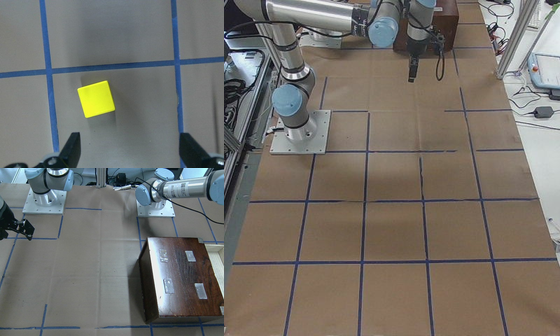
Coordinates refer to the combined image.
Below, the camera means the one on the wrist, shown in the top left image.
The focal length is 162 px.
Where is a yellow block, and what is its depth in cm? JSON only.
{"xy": [96, 99], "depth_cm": 24.8}
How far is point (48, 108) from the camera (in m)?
0.301
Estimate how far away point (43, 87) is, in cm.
30.0
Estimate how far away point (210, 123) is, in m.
0.305
